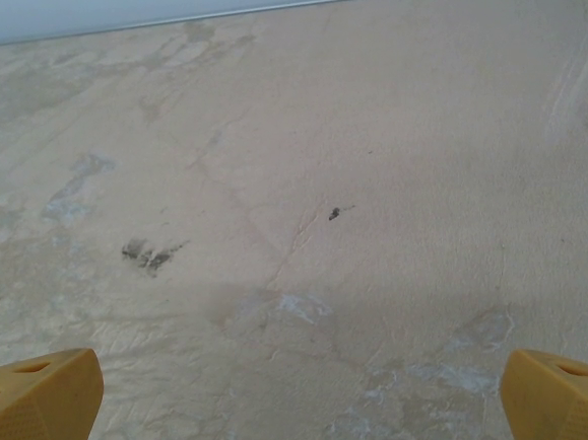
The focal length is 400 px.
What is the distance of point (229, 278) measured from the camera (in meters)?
0.19

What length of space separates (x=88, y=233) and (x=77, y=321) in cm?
5.5

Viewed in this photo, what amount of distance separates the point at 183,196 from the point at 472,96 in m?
0.19

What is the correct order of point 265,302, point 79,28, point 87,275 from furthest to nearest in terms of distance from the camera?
point 79,28
point 87,275
point 265,302

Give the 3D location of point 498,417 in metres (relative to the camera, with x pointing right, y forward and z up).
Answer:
(0.073, 0.140, -0.070)

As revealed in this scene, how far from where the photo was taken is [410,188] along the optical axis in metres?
0.21

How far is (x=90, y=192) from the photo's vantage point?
9.61 inches

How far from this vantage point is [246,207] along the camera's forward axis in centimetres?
21.9

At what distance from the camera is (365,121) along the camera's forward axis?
0.831 feet

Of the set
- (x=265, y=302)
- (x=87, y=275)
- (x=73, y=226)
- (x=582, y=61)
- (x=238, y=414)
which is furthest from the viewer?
(x=582, y=61)

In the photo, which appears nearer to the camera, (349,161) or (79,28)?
(349,161)

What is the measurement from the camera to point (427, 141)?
234mm

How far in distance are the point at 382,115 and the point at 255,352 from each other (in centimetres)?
16.7

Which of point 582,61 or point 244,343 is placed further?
point 582,61

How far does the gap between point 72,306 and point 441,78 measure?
0.858 feet

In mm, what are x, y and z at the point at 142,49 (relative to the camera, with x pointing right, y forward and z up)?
(-134, 356, 152)

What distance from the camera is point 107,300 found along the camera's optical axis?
19.3 cm

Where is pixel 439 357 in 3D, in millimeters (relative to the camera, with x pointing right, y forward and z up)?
(57, 156, -54)

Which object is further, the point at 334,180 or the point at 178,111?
the point at 178,111

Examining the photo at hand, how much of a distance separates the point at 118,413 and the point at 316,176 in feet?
0.49

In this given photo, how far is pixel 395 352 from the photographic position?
159 millimetres

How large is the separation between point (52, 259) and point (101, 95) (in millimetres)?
157

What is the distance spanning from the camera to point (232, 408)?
0.15 metres
